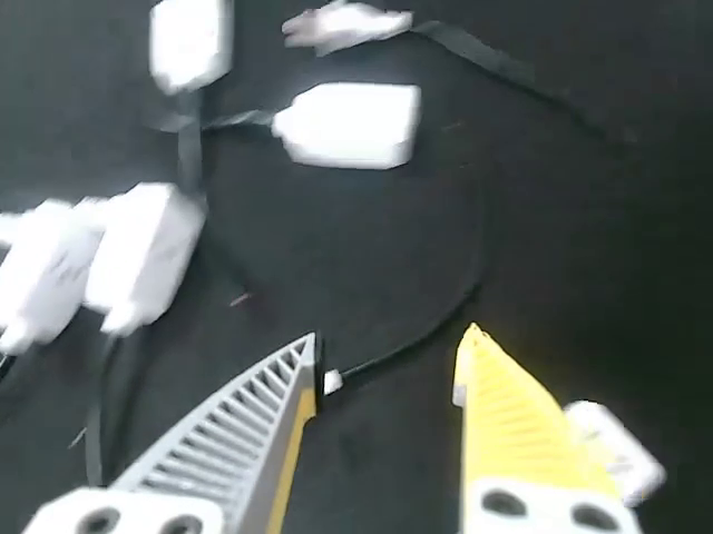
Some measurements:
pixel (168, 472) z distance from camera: 8.1 cm
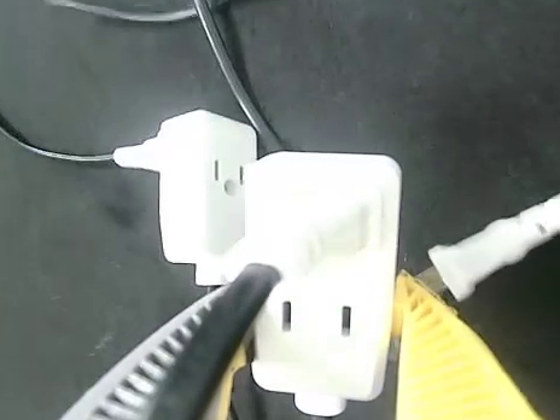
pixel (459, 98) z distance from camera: 17.0 cm
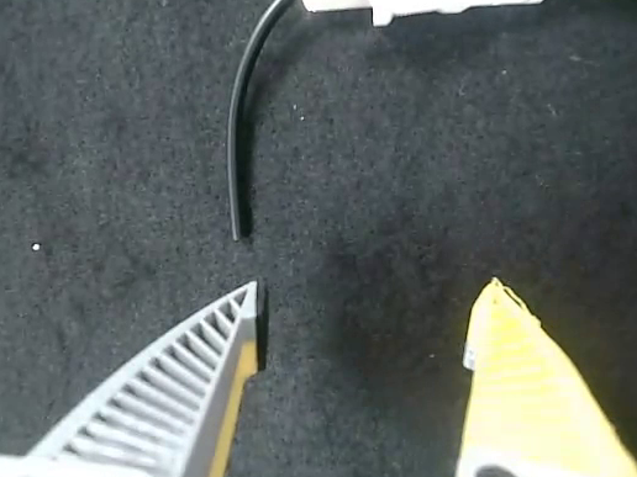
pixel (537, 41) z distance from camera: 13.4 cm
